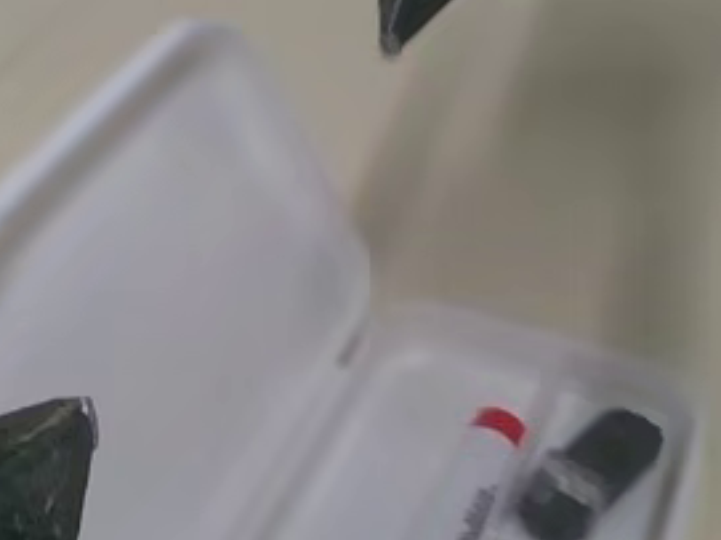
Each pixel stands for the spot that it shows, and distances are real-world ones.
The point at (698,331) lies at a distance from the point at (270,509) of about 125 millimeters.
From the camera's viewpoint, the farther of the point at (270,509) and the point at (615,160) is the point at (615,160).
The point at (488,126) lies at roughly 347 millimeters from the camera.
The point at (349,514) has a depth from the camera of 244 millimeters.
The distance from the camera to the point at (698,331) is 280 millimeters.
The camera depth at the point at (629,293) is 291 millimeters.
